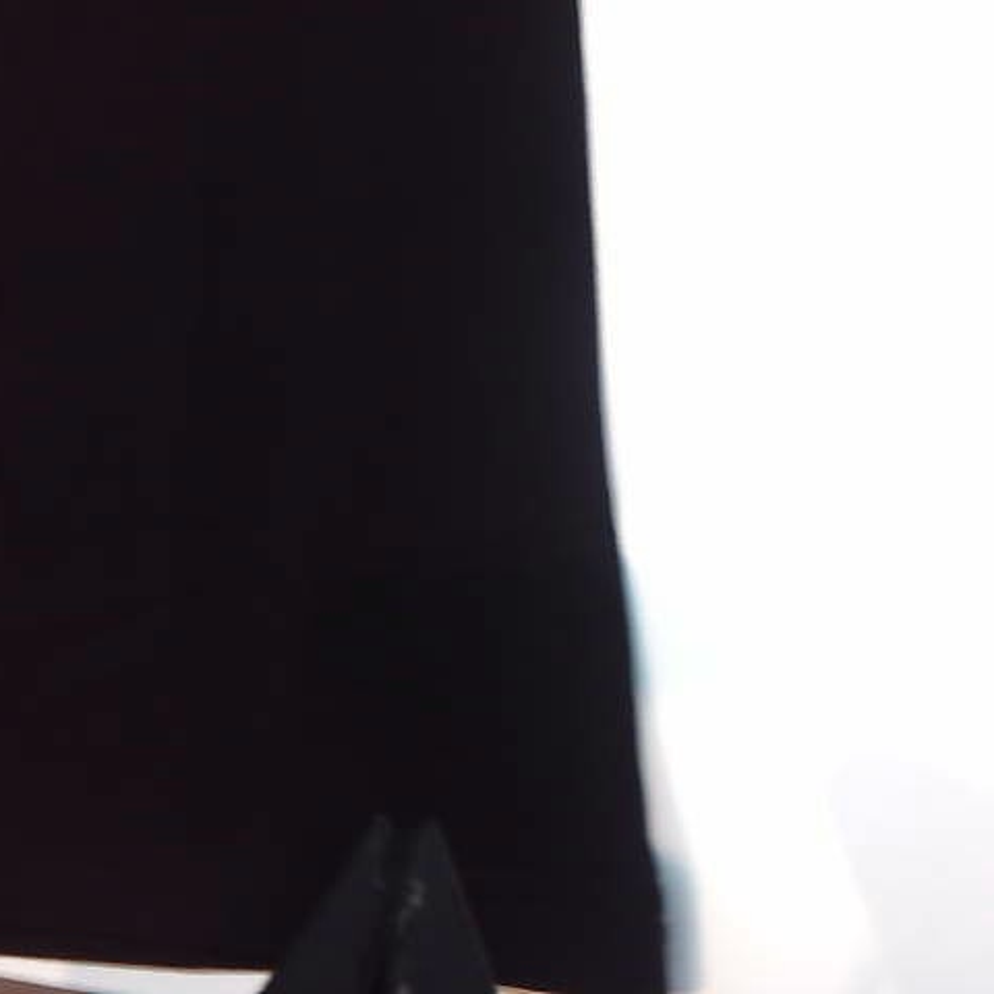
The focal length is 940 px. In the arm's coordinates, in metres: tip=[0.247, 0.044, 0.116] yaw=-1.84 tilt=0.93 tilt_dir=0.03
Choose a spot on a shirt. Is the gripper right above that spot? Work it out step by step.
Shirt: pixel (195, 454)
Where the gripper would land: (635, 840)
Offset right in the image ≈ -0.108 m
Offset up in the image ≈ 0.087 m
Image right, in the arm's axes = (cos(yaw), sin(yaw)) = (cos(-1.84), sin(-1.84)) = (-0.266, -0.964)
Image up, in the arm's axes = (-sin(yaw), cos(yaw)) = (0.964, -0.266)
Move = offset right · image right + offset up · image up = -0.108 · (-0.266, -0.964) + 0.087 · (0.964, -0.266) = (0.113, 0.081) m
New position = tip + move = (0.247, 0.044) + (0.113, 0.081) = (0.360, 0.125) m
Distance to move = √(0.113² + 0.081²) = 0.139 m
Lined up (within 0.02 m)? 0.139 ≥ 0.02, so no
